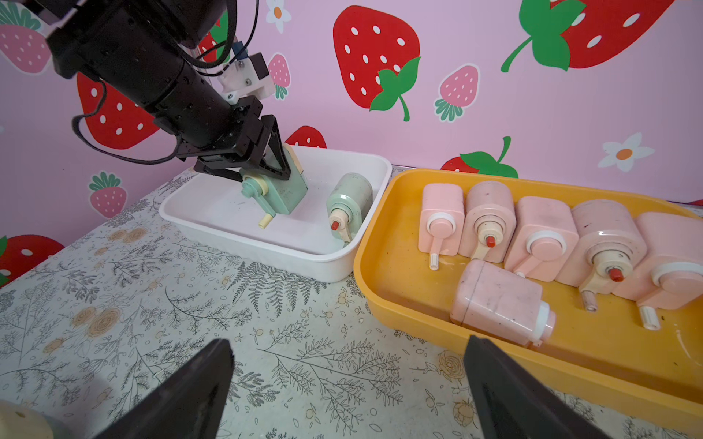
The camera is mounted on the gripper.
* **the pink sharpener @ (443, 197) forward separation from the gripper tips along the gripper's pointing direction:** 24.2 centimetres
* **planar fingertip move to the yellow tray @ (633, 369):** 27.5 centimetres right, 14.3 centimetres down
* **the pink sharpener @ (443, 197) horizontal side vs hand:** right
